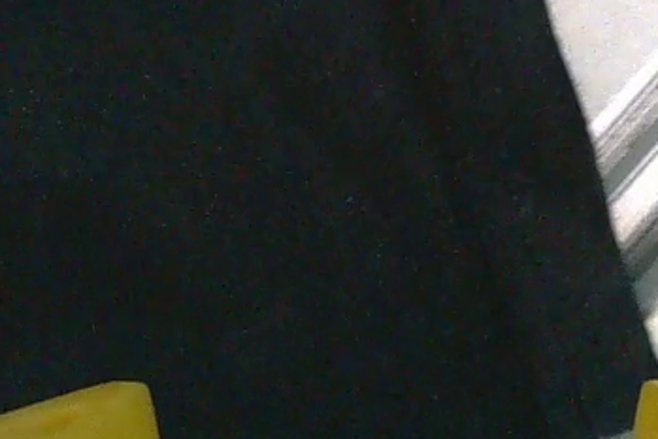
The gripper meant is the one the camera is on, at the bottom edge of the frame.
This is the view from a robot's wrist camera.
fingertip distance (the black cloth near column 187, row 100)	5.7 cm
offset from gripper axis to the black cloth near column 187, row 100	left by 3.2 cm and up by 2.8 cm
